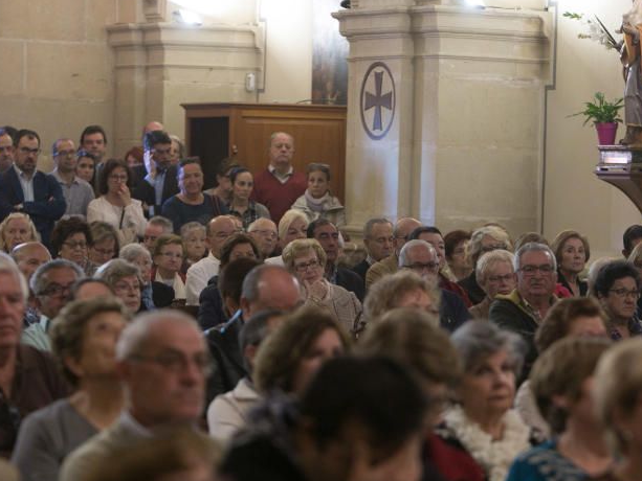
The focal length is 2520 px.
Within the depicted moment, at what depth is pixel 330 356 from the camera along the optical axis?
5.89 m

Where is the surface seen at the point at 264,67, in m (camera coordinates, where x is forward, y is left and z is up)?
(23.99, 0.54, 1.65)

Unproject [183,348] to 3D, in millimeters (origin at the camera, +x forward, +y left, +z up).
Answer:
(5480, 298, -236)

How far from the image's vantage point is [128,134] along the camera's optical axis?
2397cm

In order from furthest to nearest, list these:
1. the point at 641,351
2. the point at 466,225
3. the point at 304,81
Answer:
the point at 304,81
the point at 466,225
the point at 641,351

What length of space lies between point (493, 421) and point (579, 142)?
13.4m

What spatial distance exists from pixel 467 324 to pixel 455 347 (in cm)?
57

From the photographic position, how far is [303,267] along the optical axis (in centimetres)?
1170

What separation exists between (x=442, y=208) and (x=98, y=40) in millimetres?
5944

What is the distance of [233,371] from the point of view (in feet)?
28.7

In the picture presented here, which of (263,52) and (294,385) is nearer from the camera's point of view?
(294,385)

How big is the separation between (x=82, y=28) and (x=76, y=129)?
0.95m

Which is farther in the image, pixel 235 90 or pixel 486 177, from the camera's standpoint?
pixel 235 90

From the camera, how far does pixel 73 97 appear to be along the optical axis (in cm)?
2385

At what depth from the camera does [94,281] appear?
861 cm

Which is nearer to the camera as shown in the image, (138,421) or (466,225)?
(138,421)

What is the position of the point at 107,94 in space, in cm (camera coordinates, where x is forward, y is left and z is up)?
(2412, 204, 140)

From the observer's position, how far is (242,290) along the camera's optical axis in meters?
9.44

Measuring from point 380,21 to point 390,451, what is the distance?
14.8m

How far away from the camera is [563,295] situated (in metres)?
12.3

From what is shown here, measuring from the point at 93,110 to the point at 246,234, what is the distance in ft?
39.7

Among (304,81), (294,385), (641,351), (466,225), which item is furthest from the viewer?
(304,81)

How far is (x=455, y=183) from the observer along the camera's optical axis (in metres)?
19.2
